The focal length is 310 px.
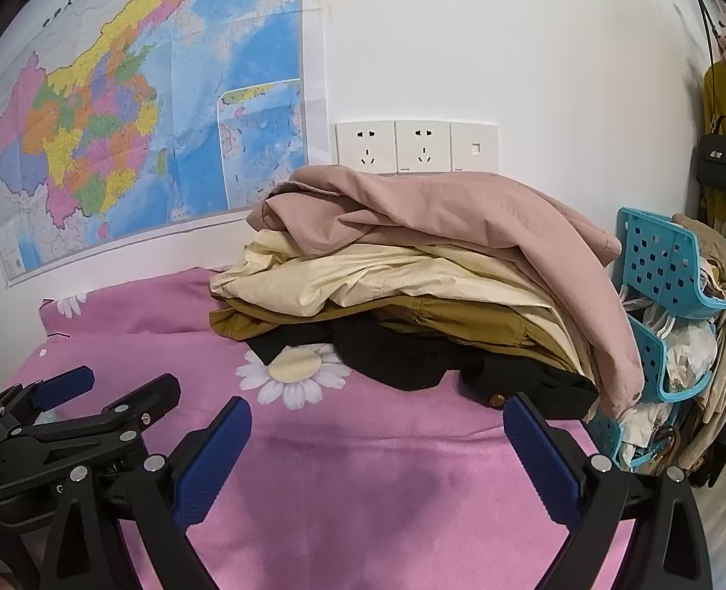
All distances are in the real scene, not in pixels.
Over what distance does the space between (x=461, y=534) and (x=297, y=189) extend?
0.344 m

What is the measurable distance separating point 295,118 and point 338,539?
48.5 centimetres

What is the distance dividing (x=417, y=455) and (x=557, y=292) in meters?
0.189

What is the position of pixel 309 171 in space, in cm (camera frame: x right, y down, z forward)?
(-5.7, -13.1, 31.0)

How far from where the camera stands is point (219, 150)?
0.399 meters

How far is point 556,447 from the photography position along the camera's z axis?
0.069 m

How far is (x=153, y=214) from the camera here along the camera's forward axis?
0.429 m

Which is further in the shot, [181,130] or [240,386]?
[181,130]

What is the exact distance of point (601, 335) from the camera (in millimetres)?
247

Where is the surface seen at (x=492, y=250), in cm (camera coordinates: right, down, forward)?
(11.9, -4.2, 26.9)

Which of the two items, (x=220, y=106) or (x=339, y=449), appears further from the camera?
(x=220, y=106)

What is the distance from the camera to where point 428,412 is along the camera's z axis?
0.833ft

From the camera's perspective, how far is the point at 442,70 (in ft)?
1.237

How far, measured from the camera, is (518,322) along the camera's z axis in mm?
259

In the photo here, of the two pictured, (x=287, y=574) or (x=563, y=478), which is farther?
(x=287, y=574)

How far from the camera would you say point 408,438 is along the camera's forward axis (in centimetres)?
23.1

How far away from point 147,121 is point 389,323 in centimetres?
49.6

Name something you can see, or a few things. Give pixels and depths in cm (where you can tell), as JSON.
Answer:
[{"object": "dusty-pink jacket", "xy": [475, 220], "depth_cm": 26.1}, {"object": "paper wall map", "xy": [137, 114]}, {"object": "blue perforated plastic basket rack", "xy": [672, 266]}, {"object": "pink daisy-print bedspread", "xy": [374, 493], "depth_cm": 18.9}, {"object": "cream garment", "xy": [349, 276], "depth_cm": 29.0}]
